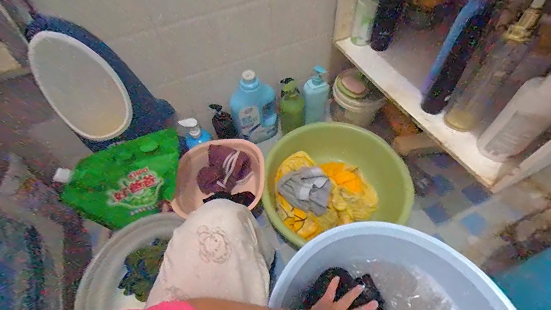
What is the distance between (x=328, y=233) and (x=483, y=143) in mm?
350

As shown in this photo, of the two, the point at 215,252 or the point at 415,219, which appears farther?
the point at 415,219

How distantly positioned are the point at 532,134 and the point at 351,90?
1.657 feet

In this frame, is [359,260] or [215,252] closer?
[215,252]

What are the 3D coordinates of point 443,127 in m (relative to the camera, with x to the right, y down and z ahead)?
(0.362, -0.059, 0.561)

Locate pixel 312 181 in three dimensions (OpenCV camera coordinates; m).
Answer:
(0.103, 0.076, 0.734)

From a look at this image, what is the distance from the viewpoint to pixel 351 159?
31.45 inches

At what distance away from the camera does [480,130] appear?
0.536 metres

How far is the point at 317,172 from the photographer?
73.9 centimetres

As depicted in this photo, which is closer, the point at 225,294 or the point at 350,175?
the point at 225,294

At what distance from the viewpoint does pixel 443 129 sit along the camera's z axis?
55.8 cm

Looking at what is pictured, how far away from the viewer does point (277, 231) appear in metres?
0.798

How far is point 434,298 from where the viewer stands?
485 mm

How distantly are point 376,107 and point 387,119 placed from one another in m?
0.056

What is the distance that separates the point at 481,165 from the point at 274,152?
0.521m

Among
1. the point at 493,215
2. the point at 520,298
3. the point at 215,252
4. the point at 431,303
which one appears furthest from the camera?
the point at 493,215

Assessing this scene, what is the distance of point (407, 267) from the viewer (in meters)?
0.511

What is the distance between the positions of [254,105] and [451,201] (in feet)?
2.252

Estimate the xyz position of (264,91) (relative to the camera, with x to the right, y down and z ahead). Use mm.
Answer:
(-33, -198, 805)

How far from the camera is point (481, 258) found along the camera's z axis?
0.740 metres

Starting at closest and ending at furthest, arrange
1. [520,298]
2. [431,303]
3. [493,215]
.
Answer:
[431,303]
[520,298]
[493,215]

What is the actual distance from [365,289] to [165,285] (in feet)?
1.178

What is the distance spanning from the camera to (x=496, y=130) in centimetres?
47.6
